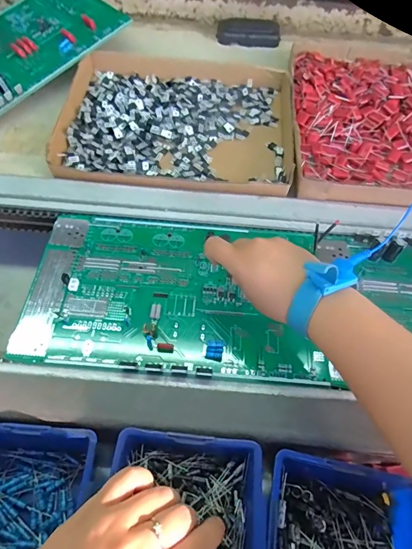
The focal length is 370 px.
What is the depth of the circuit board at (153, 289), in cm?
39.6
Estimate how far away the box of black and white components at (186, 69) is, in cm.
52.1
